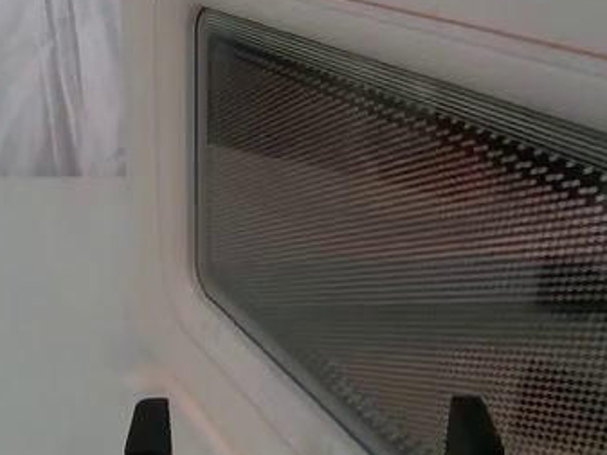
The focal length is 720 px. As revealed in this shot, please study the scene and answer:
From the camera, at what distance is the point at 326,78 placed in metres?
0.212

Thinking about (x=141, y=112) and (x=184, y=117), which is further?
(x=141, y=112)

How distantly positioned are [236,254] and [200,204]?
1.40 inches

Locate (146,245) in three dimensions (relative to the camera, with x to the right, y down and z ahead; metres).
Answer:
(-0.078, 0.009, 0.352)

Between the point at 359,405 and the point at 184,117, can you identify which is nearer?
the point at 359,405

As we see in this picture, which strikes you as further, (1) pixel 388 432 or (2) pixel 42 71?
(2) pixel 42 71

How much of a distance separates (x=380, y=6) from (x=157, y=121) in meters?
0.151

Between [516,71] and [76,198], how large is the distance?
0.488 m

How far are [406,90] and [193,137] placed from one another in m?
0.129

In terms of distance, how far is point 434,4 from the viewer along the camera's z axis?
171 mm

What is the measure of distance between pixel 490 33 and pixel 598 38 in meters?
0.034

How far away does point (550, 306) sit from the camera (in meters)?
0.177

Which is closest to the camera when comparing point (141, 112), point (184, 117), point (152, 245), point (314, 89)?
point (314, 89)

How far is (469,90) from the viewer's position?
0.577ft

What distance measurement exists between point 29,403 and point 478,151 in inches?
11.06

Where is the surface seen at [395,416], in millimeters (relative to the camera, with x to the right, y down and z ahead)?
(28, 58, 227)

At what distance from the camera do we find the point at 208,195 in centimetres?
29.9

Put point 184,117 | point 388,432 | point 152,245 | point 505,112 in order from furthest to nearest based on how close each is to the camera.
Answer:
point 152,245
point 184,117
point 388,432
point 505,112

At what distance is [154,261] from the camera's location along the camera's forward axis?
0.350 metres

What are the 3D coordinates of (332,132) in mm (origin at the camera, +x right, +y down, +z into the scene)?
(9, -29, 217)

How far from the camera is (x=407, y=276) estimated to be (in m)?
0.207

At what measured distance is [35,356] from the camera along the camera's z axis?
1.304 feet

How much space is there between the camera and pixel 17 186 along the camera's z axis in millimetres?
606
